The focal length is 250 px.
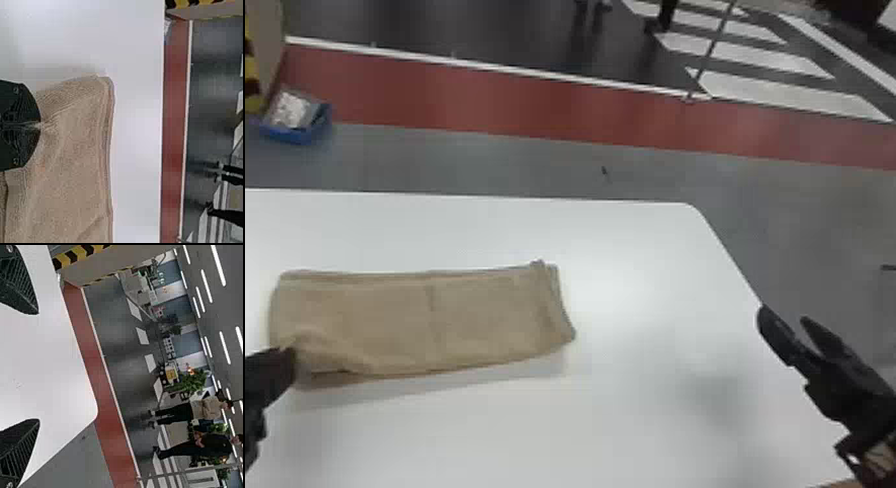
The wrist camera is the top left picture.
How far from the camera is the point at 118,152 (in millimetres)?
413

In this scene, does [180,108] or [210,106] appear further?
[210,106]

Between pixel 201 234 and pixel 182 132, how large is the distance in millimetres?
2623

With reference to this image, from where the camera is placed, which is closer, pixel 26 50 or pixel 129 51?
pixel 26 50

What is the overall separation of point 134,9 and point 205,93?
360.4 cm

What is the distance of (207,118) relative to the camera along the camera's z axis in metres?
4.020

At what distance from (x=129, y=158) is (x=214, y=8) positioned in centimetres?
215.9

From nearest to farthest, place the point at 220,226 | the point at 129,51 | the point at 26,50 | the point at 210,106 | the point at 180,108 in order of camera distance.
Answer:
the point at 26,50
the point at 129,51
the point at 180,108
the point at 210,106
the point at 220,226

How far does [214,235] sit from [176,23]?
196.69 inches

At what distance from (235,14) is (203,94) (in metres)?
1.494

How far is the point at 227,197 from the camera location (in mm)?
6493

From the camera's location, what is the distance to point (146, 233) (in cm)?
53.5

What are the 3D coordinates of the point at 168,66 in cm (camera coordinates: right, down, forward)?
(49.1, -57.3, 254.2)

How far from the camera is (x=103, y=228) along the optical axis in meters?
0.369

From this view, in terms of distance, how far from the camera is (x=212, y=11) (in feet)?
7.419

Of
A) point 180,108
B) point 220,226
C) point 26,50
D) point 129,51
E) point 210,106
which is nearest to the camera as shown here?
point 26,50

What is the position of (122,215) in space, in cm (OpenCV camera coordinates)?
(0.2, 17.2, 44.6)

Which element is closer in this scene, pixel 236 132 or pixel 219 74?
pixel 219 74

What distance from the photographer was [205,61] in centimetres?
355.7

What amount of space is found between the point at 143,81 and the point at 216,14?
230.6cm

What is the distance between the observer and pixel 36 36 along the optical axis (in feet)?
0.874

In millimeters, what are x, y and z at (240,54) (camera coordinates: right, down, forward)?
(2788, -1567, 5736)

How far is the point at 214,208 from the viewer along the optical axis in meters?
5.238
